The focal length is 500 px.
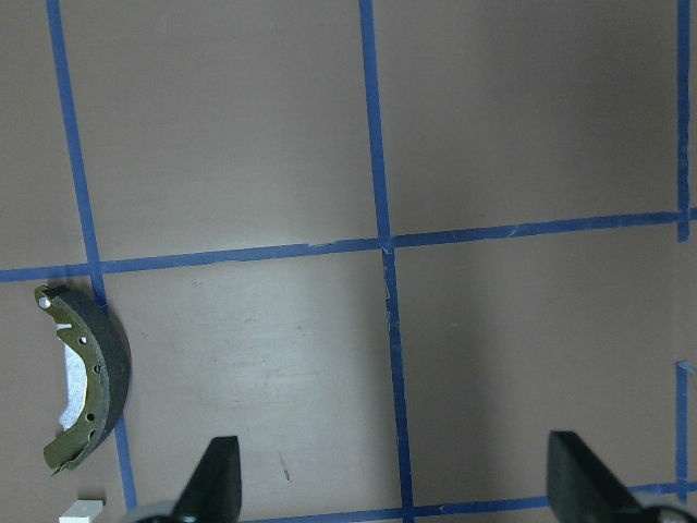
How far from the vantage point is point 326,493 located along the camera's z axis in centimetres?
44.3

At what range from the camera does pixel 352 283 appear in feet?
1.371

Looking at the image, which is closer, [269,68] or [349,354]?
[269,68]

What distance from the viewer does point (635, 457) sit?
1.438ft

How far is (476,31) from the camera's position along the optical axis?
15.40 inches

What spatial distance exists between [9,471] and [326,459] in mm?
278

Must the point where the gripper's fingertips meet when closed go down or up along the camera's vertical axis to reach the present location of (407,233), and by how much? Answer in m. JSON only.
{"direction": "up", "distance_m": 0.082}

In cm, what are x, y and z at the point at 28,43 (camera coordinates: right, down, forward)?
(-25.2, -17.2, 39.2)

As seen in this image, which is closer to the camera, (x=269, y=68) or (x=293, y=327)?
(x=269, y=68)

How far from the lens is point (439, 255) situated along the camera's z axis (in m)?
0.415

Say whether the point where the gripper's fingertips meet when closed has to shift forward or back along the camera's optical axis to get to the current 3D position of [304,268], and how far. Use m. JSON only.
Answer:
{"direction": "forward", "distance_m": 0.256}

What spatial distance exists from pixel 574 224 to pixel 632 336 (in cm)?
10.8

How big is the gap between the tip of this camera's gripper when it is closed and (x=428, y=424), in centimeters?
29.1

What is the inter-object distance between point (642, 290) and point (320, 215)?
27.3 centimetres

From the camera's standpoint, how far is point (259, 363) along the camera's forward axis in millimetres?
427

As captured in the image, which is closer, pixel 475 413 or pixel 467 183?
pixel 467 183

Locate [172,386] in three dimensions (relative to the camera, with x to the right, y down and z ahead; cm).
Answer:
(-15.2, 10.4, 43.0)

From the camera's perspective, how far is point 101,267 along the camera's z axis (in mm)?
416

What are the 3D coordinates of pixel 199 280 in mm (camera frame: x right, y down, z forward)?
(-125, 14, 417)

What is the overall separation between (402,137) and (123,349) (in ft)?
0.948

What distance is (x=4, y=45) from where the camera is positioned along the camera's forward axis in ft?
1.288

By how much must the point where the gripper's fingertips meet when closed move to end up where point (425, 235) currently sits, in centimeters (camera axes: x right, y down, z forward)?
(4.8, -8.0, 25.2)

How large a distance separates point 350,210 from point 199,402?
0.681 ft

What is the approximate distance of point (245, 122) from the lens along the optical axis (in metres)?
0.400
